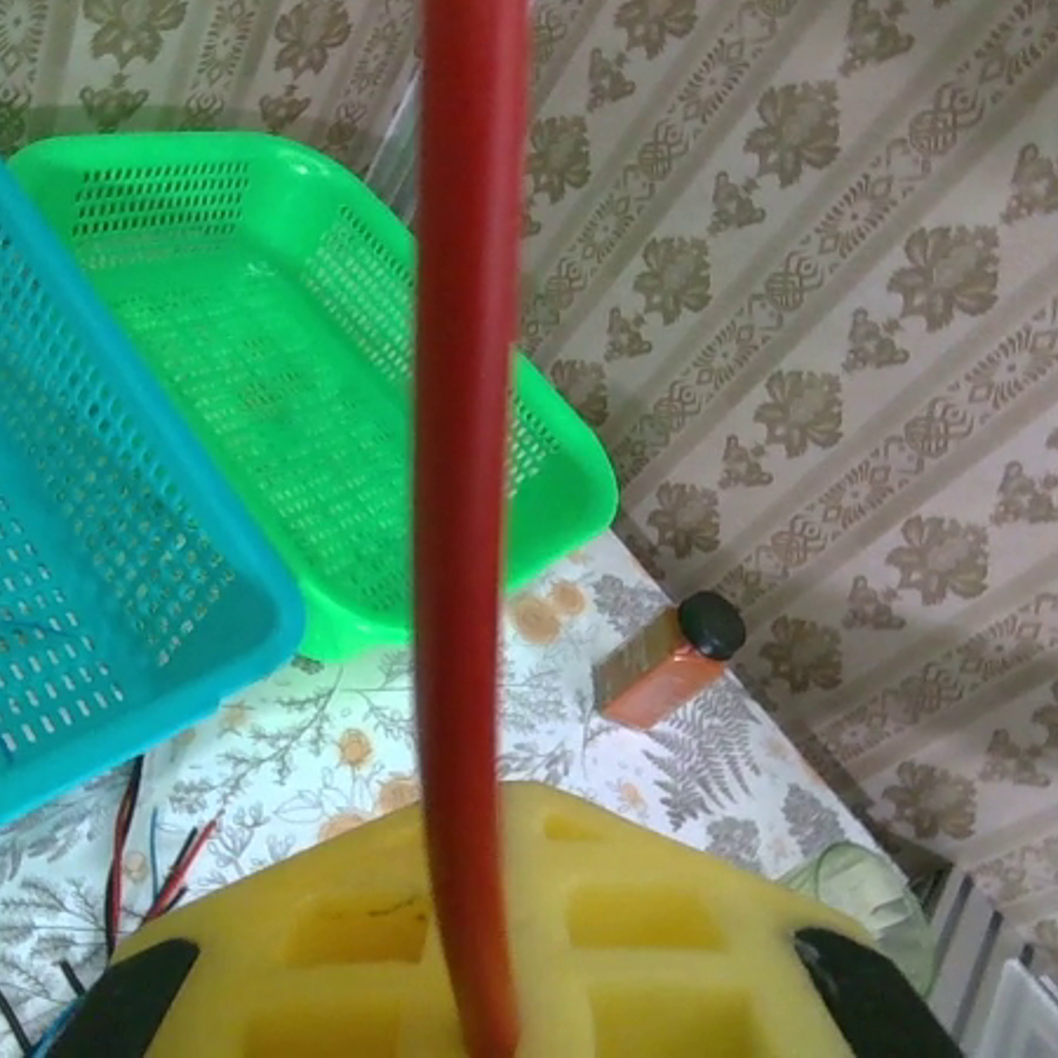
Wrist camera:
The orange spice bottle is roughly 2.0in across.
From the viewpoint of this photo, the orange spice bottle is 21.7in away.
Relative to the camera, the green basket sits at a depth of 27.4in.
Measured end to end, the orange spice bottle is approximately 4.4in.
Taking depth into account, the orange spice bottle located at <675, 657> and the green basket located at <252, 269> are 16.6in apart.
